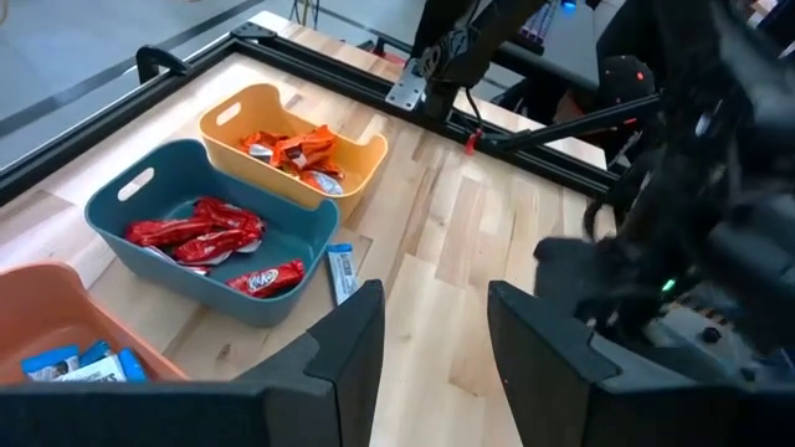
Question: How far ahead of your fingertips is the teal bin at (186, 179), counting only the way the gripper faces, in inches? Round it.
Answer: 14 inches

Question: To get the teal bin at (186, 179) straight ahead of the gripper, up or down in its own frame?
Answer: Down

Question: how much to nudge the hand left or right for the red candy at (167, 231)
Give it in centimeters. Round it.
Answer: Left by 25 centimeters

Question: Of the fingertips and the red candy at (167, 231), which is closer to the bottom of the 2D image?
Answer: The fingertips

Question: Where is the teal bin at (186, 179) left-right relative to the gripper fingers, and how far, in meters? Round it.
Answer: Left by 0.25 meters

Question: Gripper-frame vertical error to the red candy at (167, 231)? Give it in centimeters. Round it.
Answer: Down by 9 centimeters

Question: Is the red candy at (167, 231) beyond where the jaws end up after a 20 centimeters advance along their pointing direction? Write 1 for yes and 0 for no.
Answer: 1

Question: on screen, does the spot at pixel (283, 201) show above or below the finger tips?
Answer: Above

